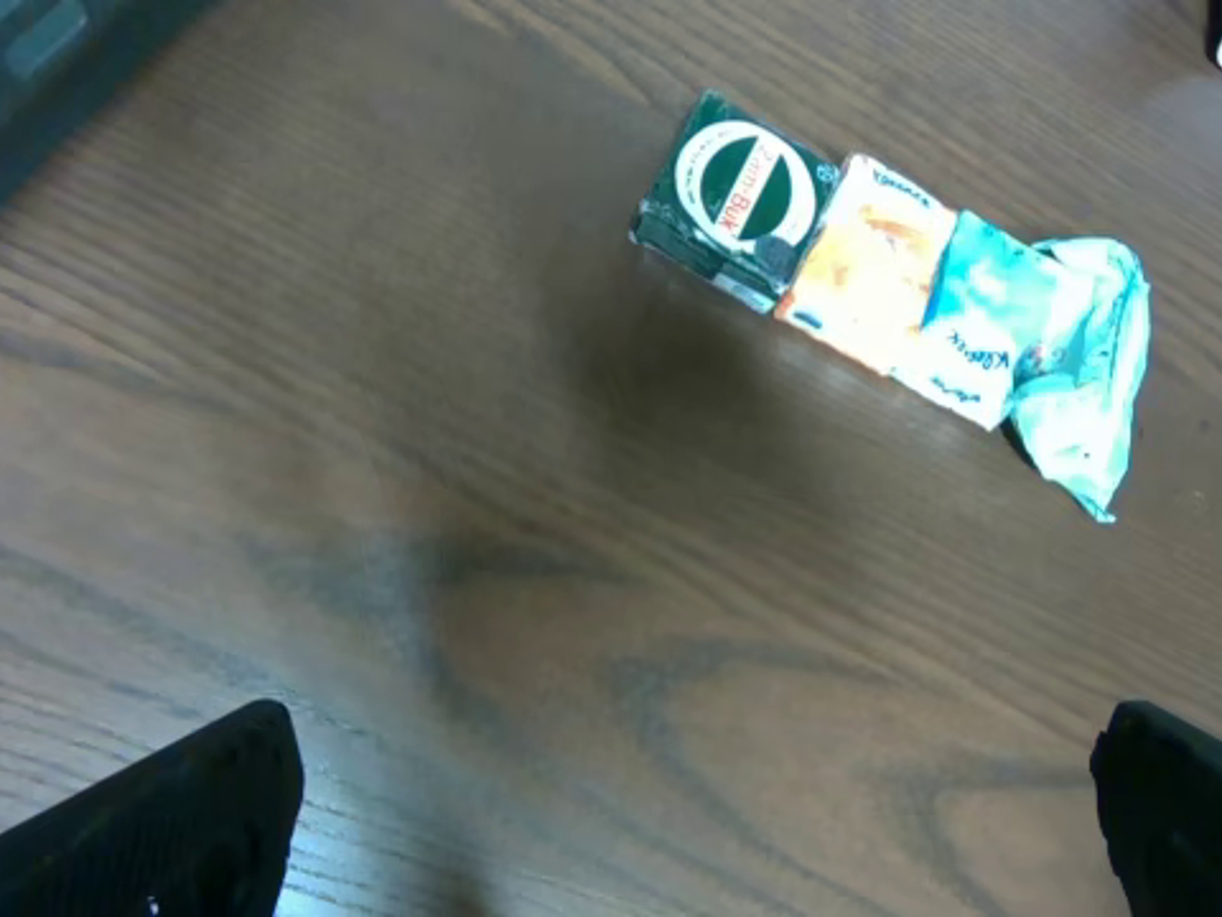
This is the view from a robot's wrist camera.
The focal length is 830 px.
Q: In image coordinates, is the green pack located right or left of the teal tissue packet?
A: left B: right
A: A
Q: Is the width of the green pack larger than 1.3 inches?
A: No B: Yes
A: B
